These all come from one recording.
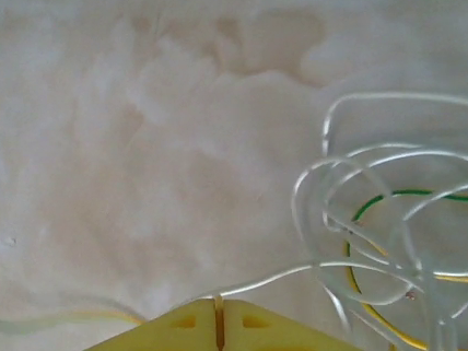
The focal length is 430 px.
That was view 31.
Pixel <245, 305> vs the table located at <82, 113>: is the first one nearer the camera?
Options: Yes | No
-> Yes
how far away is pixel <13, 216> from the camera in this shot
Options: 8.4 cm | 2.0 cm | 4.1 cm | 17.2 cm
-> 17.2 cm
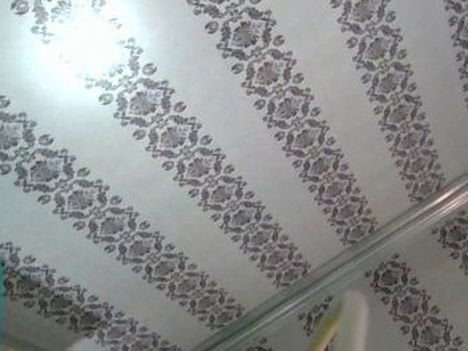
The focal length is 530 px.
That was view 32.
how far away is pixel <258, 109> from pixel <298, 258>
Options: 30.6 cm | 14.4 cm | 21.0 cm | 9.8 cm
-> 30.6 cm
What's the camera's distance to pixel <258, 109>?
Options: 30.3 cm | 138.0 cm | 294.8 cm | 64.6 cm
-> 64.6 cm
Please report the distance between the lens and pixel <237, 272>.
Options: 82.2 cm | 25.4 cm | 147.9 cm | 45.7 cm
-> 82.2 cm
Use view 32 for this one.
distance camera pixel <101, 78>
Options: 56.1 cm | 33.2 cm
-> 56.1 cm
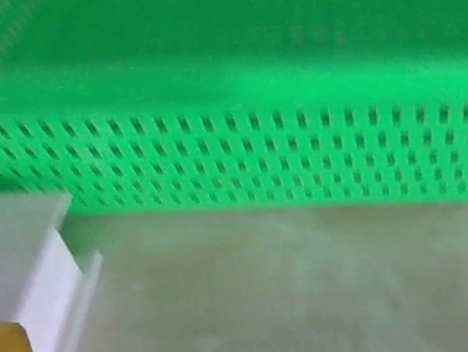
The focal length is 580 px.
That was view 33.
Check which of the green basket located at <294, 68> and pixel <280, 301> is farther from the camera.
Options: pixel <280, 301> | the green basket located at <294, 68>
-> pixel <280, 301>
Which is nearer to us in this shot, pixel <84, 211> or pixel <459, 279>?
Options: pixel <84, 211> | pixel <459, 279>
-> pixel <459, 279>
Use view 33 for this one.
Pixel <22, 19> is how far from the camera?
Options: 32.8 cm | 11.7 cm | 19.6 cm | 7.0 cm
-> 32.8 cm
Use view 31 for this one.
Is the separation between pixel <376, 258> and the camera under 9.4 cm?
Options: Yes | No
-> No
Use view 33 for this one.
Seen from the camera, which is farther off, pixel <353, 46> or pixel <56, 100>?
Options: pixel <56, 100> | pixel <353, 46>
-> pixel <353, 46>
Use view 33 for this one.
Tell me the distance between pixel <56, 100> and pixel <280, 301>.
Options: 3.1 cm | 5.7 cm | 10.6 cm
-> 10.6 cm
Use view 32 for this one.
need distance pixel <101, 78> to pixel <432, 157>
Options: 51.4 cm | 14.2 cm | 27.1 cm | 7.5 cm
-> 51.4 cm
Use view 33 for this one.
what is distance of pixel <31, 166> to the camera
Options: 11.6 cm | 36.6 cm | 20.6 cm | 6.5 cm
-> 20.6 cm
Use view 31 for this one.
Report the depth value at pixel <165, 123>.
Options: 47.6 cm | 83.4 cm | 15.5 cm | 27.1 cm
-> 15.5 cm
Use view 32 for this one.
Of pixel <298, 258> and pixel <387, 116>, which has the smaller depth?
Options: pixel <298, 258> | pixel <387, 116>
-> pixel <387, 116>
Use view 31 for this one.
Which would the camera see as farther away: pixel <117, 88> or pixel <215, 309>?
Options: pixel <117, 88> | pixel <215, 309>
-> pixel <117, 88>
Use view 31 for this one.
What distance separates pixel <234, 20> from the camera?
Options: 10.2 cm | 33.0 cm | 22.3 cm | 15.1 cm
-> 15.1 cm
